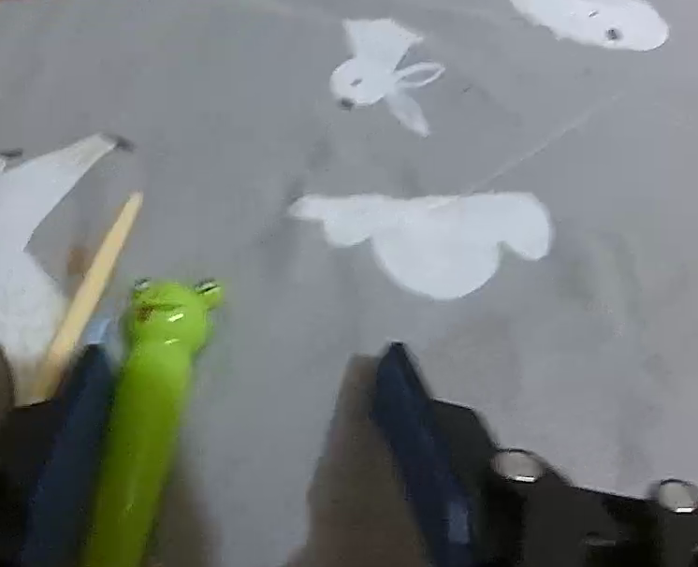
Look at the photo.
Query: Where along the depth axis is the single chopstick near <100, 282>, counting from the camera?
(A) 13.0 cm
(B) 19.7 cm
Result: (A) 13.0 cm
Query: Give the depth of the green frog-headed utensil near <156, 431> relative to the camera.
(A) 5.5 cm
(B) 10.9 cm
(C) 7.8 cm
Result: (B) 10.9 cm
Query: is the spot at pixel <384, 339> behind the spot at pixel <536, 192> depth-wise
(A) No
(B) Yes
Result: (A) No
Query: What's the distance to the spot at pixel <559, 95> from the camera position?
(A) 33.0 cm
(B) 21.4 cm
(C) 50.8 cm
(D) 78.3 cm
Result: (B) 21.4 cm
Query: What's the camera's distance to the spot at pixel <379, 136>?
(A) 18.2 cm
(B) 85.8 cm
(C) 51.2 cm
(D) 30.5 cm
Result: (A) 18.2 cm
Query: Camera-to-spot at pixel <551, 383> range?
(A) 14.2 cm
(B) 21.2 cm
Result: (A) 14.2 cm
Query: Depth reading at the spot at pixel <214, 306>?
(A) 13.6 cm
(B) 26.4 cm
Result: (A) 13.6 cm
Query: Find the depth of the spot at pixel <328, 292>.
(A) 2.8 cm
(B) 4.8 cm
(C) 8.4 cm
(D) 14.6 cm
Result: (D) 14.6 cm
